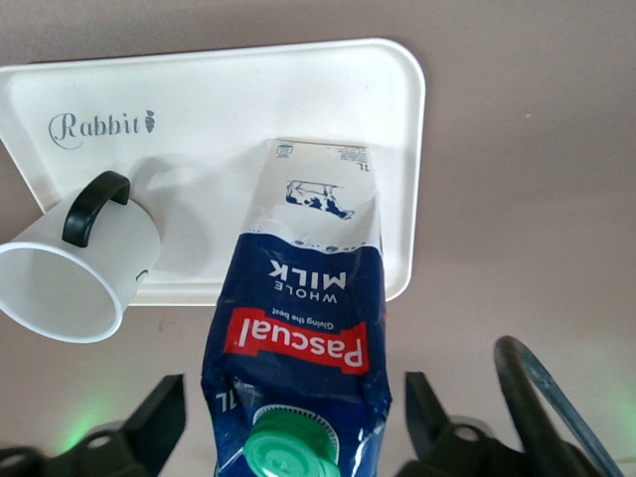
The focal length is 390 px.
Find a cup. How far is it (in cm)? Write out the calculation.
Location: (80, 279)
Opposite edges: (43, 216), (121, 322)
Apparent size = √((121 − 43)² + (322 − 216)²) = 132 px
Physical size ≈ 9.1 cm
Distance = focal length × physical size / apparent size = 390 × 9.1 / 132 = 26.9 cm
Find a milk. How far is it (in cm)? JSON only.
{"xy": [307, 297], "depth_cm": 16.3}
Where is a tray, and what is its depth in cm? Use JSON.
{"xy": [199, 109], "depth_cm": 26.5}
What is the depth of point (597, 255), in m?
0.321
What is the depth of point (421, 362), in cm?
41.8
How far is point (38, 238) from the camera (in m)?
0.235
